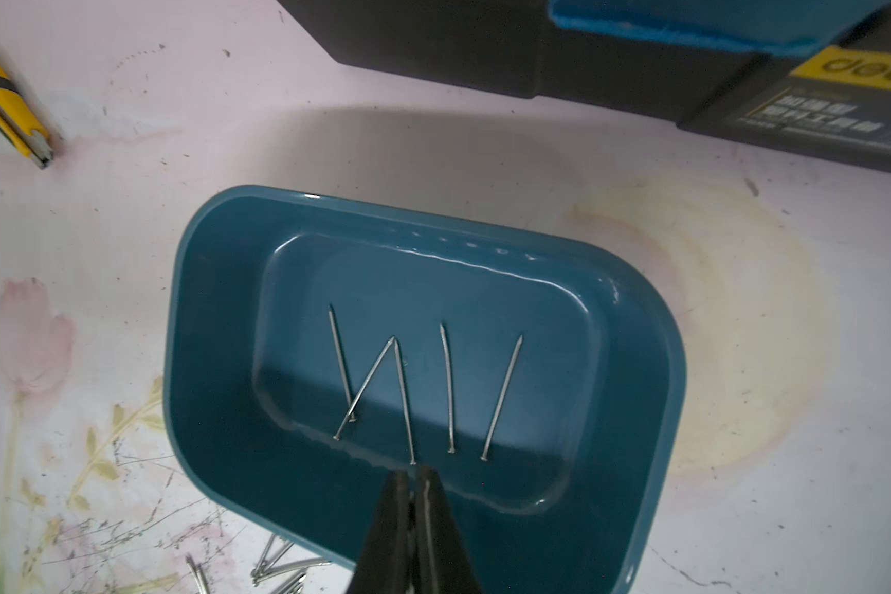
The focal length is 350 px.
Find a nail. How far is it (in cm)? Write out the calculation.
Location: (520, 334)
Opposite edges: (483, 460), (520, 334)
Size in the image = √((520 - 483)² + (460 - 334)²) = 131 px
Real size ≈ 7.6 cm
Distance from the camera = focal length · real size / size in the image = 350 · 7.6 / 131 = 20.3 cm
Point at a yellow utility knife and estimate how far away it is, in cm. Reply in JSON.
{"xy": [9, 122], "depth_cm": 29.8}
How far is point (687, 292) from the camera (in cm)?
18.1
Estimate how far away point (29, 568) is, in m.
0.355
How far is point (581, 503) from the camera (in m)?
0.180
